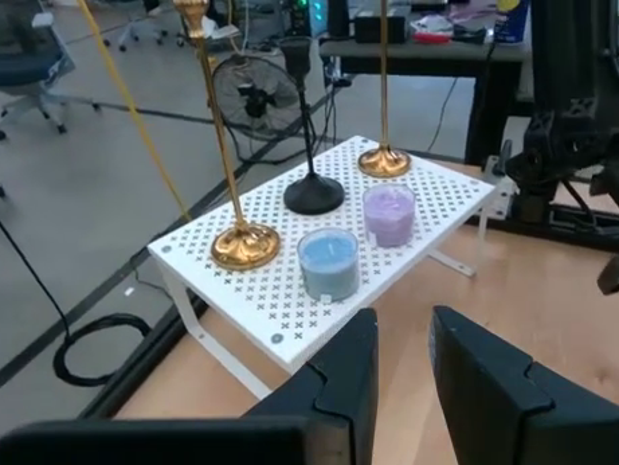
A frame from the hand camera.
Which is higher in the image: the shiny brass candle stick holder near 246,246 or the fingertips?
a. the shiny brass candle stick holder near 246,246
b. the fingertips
a
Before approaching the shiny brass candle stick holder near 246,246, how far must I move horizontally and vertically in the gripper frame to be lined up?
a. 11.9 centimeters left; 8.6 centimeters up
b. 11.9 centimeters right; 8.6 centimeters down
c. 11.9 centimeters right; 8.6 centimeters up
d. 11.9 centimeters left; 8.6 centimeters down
d
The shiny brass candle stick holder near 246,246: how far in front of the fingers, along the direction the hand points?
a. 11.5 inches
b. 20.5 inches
a
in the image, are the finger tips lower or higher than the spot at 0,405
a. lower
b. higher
b
